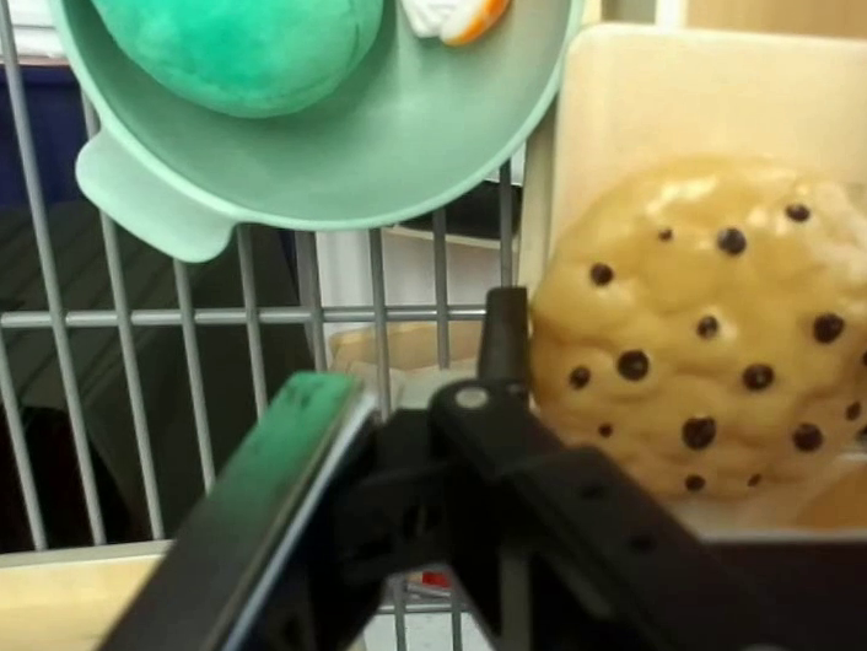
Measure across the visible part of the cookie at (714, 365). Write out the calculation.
True size: about 6.2 cm
Endpoints: (709, 497), (723, 157)
Size in pixels = sqrt((723 - 709)^2 + (497 - 157)^2) = 340 px
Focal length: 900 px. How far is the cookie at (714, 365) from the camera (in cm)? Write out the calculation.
Depth = focal length * true size / size in pixels = 900 * 6.2 / 340 = 16.4 cm
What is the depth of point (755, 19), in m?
0.24
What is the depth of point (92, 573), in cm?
29.6
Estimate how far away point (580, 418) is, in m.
0.16
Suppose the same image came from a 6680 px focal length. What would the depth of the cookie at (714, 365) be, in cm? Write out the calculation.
Depth = focal length * true size / size in pixels = 6680 * 6.2 / 340 = 121.8 cm
